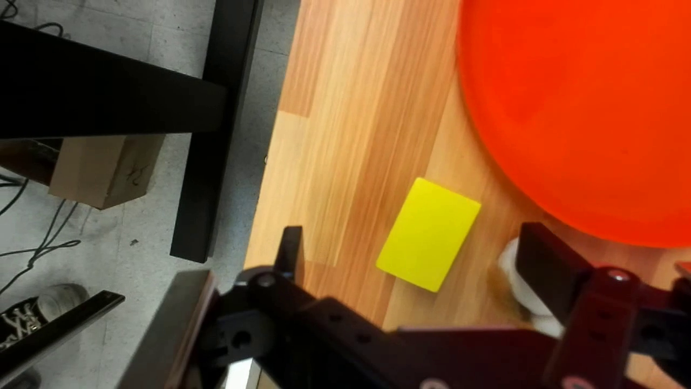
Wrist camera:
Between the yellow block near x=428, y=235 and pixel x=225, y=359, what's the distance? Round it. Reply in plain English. Around 0.09 metres, point to point.
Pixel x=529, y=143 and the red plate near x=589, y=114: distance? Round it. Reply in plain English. My estimate is 0.03 metres.
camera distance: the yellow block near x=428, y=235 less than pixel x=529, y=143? yes
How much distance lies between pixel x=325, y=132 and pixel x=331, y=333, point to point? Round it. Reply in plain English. The distance is about 0.13 metres.
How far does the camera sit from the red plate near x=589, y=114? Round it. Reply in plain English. Its depth is about 0.18 metres.
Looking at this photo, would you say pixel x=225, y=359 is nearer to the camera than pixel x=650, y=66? yes
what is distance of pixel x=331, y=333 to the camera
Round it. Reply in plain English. 0.08 metres, roughly.
